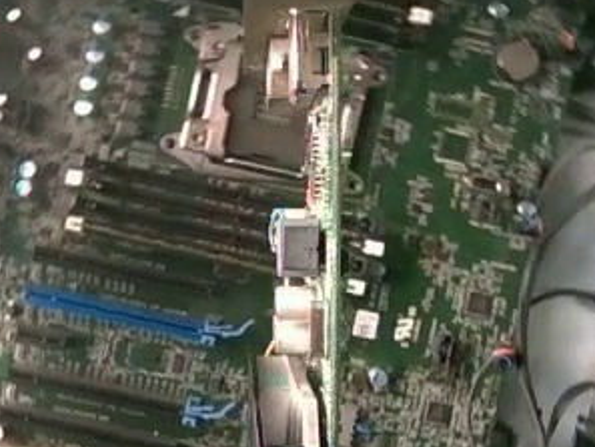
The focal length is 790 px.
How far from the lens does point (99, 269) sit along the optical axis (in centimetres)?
38.8

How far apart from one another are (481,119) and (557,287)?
9.6 cm

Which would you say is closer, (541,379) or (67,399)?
(67,399)

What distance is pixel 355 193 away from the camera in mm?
399

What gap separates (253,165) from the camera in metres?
0.391

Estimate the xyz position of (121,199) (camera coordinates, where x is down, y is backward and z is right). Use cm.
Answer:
(-1.2, -38.7, -8.7)

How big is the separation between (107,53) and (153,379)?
6.50 inches

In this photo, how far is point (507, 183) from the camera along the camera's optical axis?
40.0 centimetres

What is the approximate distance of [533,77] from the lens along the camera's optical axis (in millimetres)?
405

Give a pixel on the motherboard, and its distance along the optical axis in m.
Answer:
(457,285), 0.400 m

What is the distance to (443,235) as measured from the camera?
15.77 inches

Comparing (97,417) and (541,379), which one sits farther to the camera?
(541,379)

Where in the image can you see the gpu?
[311,367]

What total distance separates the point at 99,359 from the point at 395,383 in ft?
0.489

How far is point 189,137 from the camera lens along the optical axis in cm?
38.9

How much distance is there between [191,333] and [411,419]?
11.9cm

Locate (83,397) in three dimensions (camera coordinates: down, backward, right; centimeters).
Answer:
(8.8, -38.8, -10.8)

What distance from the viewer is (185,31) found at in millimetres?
396
